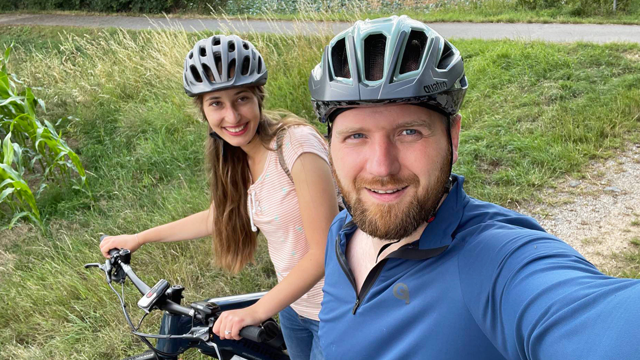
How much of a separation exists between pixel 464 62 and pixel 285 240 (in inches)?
252

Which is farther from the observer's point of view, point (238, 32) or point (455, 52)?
point (238, 32)

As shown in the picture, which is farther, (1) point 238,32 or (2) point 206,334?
(1) point 238,32

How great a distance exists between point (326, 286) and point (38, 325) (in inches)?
134

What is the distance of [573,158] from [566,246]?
4.15m

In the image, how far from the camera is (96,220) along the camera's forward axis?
547 centimetres

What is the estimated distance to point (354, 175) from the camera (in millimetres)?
1444

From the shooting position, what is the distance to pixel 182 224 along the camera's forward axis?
8.36 feet

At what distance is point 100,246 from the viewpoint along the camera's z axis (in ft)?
8.22

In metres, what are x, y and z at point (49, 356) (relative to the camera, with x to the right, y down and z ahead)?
(-1.93, 1.27, 3.78)

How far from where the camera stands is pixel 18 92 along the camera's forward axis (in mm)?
6788

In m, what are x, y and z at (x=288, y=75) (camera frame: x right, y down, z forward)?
(-0.43, -1.43, 7.11)

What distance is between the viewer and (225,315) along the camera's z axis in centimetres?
199

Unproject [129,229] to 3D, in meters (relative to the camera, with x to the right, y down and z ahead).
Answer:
(-1.86, 0.48, 5.12)

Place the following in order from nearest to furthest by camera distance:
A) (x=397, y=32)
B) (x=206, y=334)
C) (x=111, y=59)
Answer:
(x=397, y=32), (x=206, y=334), (x=111, y=59)

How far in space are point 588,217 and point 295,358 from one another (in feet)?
9.36

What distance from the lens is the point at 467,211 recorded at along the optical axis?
4.49 ft

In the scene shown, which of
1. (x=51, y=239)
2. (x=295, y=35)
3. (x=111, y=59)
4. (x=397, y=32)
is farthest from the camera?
(x=111, y=59)

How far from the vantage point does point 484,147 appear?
532cm

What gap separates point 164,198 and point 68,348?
80.2 inches

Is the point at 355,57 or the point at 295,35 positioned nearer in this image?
the point at 355,57

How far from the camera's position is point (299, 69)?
7185 millimetres

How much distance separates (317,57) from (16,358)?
5.09 metres
